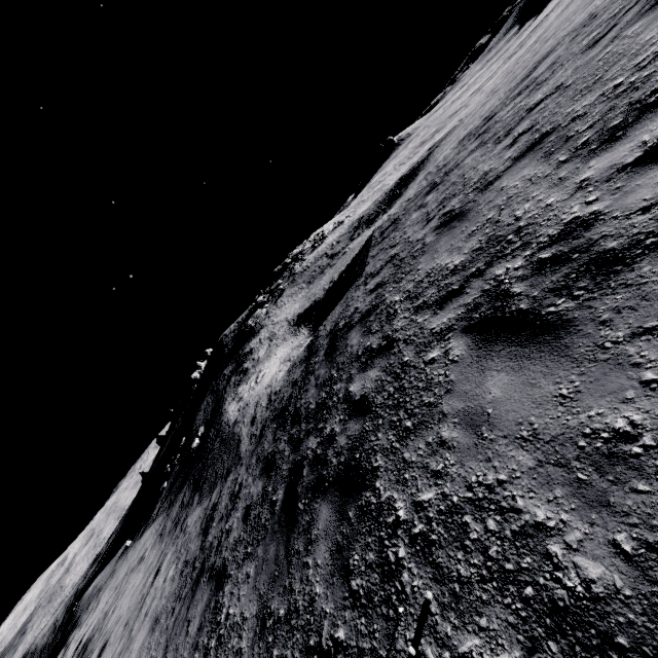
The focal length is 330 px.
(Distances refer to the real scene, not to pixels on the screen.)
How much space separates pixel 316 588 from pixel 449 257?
477cm

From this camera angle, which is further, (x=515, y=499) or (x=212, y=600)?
(x=212, y=600)

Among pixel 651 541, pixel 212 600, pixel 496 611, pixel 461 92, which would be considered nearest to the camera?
pixel 651 541

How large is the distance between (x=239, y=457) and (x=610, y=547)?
11.4 meters

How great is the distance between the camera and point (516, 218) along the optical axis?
4.22 meters

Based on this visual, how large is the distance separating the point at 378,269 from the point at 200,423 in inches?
992

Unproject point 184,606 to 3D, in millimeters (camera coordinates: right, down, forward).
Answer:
(-3063, 5876, 6977)

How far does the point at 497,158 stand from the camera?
6.52 m

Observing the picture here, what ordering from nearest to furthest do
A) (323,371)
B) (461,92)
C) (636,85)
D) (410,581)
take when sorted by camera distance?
(410,581) < (636,85) < (323,371) < (461,92)

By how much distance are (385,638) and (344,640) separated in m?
0.52

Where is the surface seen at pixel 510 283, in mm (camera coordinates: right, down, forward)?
(1892, -477, 3430)

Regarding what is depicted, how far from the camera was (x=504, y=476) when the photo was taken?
217 centimetres

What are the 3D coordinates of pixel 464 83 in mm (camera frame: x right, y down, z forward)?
(27995, -50774, 68125)

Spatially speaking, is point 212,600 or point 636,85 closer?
point 636,85

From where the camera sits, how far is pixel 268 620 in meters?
3.79

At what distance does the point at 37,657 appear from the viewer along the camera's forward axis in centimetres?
4834

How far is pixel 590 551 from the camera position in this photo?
1.56 metres

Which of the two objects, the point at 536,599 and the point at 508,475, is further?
the point at 508,475

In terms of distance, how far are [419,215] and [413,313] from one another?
16.8ft

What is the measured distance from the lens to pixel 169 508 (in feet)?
67.3

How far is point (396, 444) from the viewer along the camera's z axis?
348cm

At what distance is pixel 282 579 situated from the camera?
405 centimetres

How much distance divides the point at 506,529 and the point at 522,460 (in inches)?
17.0
